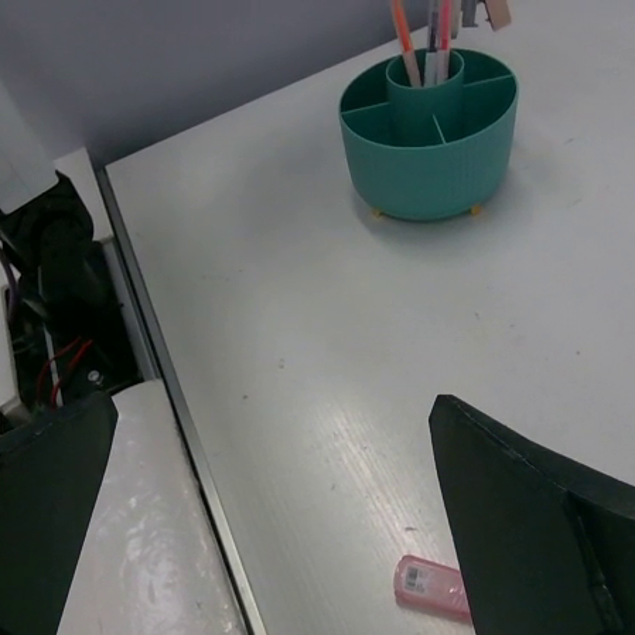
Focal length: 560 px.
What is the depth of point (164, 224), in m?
0.595
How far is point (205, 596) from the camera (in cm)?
35.4
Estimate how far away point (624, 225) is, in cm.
46.2
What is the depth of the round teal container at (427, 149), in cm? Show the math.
True size ≈ 13.8 cm
Opposite edges: (345, 147), (513, 126)
Apparent size = sqrt((513 - 345)^2 + (147 - 126)^2) = 169 px
Depth = focal length * true size / apparent size = 560 * 13.8 / 169 = 45.7 cm
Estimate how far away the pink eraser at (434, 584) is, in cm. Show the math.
True size ≈ 2.7 cm
Opposite edges: (428, 611), (440, 565)
Apparent size = sqrt((440 - 428)^2 + (611 - 565)^2) = 48 px
Depth = focal length * true size / apparent size = 560 * 2.7 / 48 = 31.5 cm
